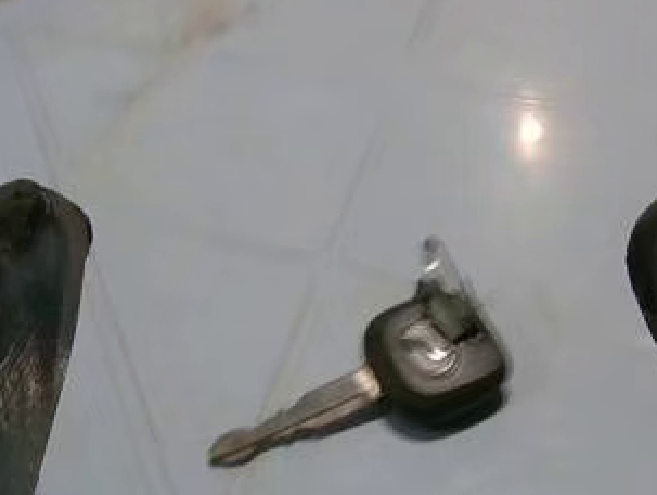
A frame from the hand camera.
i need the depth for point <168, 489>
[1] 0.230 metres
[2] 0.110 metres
[1] 0.230 metres
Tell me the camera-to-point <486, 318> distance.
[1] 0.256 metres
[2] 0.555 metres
[1] 0.256 metres
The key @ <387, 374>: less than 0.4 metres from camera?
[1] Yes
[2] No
[1] Yes
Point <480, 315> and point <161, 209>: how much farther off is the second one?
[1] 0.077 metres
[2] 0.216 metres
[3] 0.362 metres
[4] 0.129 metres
[1] 0.077 metres
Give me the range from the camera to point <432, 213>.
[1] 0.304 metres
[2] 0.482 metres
[1] 0.304 metres
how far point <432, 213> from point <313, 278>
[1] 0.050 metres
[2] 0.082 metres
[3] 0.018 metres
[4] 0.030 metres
[1] 0.050 metres
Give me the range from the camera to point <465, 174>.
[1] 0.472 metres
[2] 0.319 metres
[2] 0.319 metres
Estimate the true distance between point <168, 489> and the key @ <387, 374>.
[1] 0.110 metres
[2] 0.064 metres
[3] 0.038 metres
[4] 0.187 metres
[2] 0.064 metres
